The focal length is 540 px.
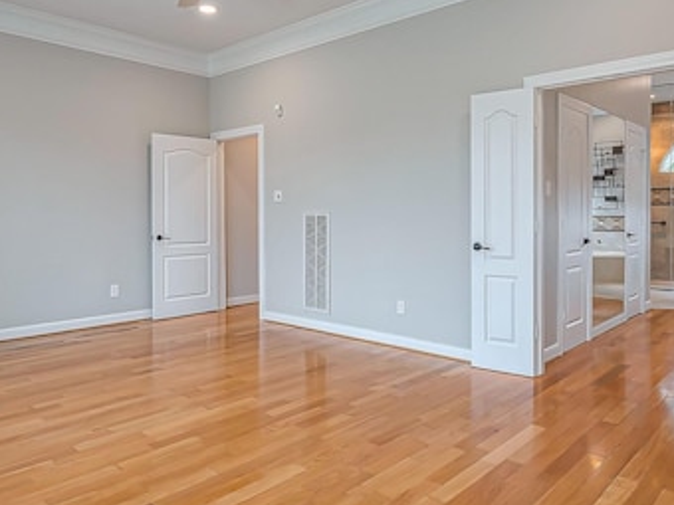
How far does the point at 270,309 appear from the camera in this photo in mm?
6463

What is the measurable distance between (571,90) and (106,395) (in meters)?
4.49

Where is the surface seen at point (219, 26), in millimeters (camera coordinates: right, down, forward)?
(-1278, -2463, 5726)

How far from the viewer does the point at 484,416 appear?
11.3 ft

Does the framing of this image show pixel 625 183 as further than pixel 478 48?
Yes

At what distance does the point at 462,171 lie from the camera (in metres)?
4.60

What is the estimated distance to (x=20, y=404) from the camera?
145 inches

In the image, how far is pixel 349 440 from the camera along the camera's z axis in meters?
3.11

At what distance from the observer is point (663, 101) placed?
27.5 feet

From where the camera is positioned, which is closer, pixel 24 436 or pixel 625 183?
pixel 24 436

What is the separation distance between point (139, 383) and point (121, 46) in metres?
3.99

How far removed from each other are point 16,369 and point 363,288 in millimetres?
3100

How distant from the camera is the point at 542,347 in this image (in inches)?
172

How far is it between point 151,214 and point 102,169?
2.54 feet

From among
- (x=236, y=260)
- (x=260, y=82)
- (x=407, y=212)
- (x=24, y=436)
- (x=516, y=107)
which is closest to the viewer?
(x=24, y=436)

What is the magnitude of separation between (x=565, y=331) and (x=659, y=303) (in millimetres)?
3569

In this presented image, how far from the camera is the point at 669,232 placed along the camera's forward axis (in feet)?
27.5

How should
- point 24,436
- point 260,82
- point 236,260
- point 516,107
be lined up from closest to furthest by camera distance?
point 24,436, point 516,107, point 260,82, point 236,260

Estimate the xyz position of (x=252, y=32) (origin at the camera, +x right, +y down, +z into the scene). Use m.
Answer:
(-0.95, -2.49, 5.96)

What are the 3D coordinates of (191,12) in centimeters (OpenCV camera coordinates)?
(-146, -242, 529)

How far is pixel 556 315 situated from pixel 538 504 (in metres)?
2.60

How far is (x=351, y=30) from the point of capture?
5.29 metres

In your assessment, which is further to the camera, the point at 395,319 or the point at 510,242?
the point at 395,319
